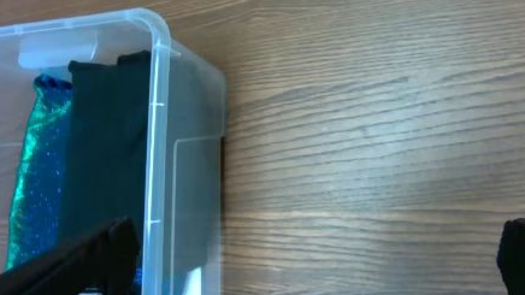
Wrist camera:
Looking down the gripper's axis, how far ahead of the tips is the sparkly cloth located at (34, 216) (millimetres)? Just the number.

235

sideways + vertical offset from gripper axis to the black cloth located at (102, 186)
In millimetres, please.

193 to the left, 146 down

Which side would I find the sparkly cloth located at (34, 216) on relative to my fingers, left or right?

left

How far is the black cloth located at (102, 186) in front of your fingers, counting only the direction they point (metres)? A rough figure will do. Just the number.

0.21

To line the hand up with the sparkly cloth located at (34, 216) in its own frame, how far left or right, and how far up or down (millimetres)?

292 to the left, 207 down

